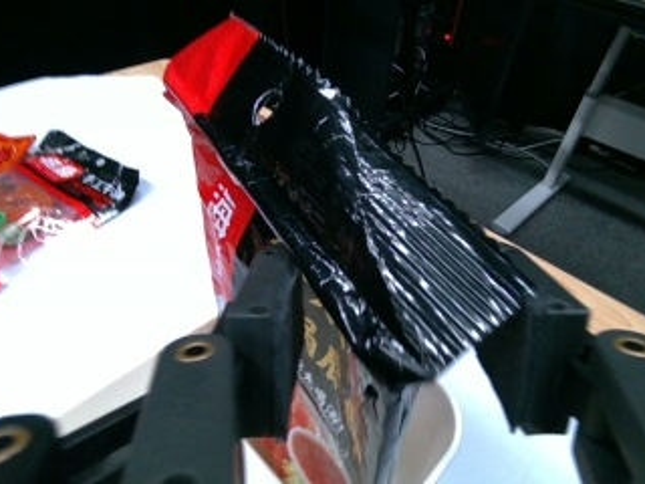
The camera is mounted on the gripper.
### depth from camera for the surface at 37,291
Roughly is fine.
320 millimeters

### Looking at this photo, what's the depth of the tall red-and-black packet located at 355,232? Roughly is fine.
87 millimeters

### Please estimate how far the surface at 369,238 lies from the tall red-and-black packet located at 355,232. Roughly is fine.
10 millimeters

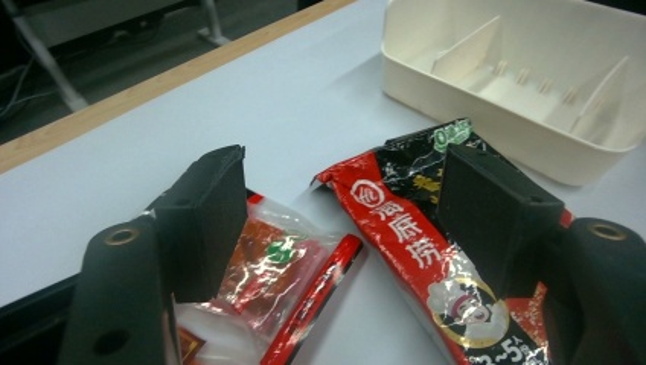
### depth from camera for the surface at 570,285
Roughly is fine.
66 millimeters

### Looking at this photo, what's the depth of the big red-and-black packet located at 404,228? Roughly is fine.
217 millimeters

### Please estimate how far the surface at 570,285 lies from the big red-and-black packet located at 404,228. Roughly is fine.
151 millimeters

